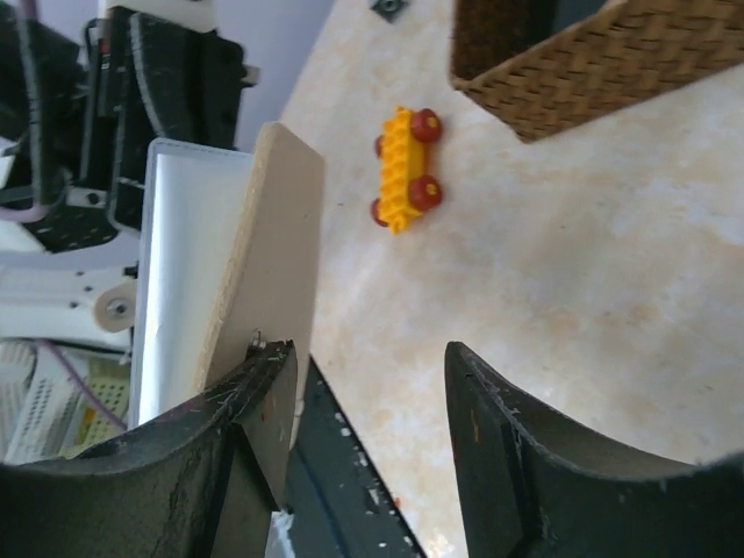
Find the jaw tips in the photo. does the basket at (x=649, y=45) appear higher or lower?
higher
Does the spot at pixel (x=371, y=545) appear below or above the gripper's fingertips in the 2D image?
below
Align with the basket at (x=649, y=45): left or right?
right
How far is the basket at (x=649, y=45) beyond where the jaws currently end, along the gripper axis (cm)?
17.2
